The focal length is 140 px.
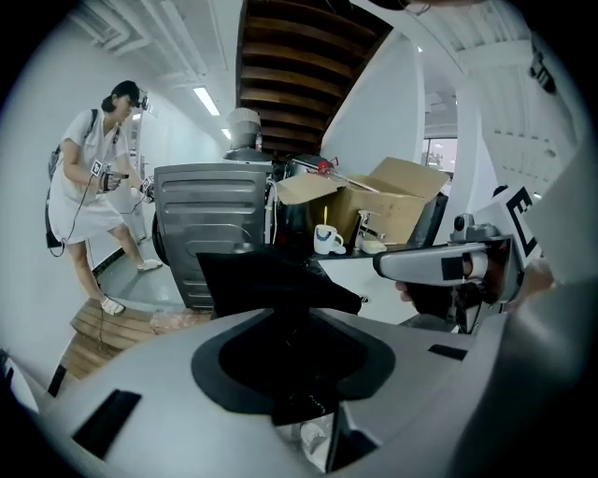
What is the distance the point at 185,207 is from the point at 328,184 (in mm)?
622

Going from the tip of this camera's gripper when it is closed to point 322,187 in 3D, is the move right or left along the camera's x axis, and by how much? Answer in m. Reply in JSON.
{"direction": "right", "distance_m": 0.095}

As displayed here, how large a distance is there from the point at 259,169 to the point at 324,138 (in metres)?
2.142

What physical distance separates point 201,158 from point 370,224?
3.844 meters

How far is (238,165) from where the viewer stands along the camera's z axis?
0.506 metres

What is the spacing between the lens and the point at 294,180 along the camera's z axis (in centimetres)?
76.5

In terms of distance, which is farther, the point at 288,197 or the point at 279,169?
the point at 279,169

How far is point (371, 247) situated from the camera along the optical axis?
0.572 metres

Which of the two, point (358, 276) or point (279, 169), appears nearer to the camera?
point (358, 276)

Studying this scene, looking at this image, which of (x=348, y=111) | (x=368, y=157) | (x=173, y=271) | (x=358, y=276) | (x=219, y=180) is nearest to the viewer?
(x=358, y=276)

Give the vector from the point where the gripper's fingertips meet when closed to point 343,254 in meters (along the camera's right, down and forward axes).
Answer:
(0.170, 0.008, 0.422)

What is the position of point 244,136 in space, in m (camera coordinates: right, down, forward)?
(-0.556, -1.066, 1.233)

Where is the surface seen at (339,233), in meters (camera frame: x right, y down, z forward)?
(0.190, -0.022, 0.625)

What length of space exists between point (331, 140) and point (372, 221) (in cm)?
189.9

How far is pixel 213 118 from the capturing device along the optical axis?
241.9 cm

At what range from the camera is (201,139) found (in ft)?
8.383

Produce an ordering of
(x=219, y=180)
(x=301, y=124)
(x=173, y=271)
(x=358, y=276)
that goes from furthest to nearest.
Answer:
(x=301, y=124), (x=173, y=271), (x=219, y=180), (x=358, y=276)

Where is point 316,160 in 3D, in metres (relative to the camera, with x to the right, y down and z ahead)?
(0.192, -0.814, 1.341)

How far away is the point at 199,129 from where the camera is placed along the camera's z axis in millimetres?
2382

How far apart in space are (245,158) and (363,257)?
4.239 ft

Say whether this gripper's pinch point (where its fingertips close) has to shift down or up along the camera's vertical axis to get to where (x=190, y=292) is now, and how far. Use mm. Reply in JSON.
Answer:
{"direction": "down", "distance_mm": 260}

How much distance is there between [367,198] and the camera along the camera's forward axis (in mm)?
537

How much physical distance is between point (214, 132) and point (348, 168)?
3.810 meters

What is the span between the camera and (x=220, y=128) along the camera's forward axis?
9.408ft

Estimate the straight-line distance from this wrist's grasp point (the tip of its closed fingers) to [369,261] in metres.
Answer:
0.493

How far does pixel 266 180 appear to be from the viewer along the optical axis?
1.877 ft

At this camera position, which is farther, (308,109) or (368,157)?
(308,109)
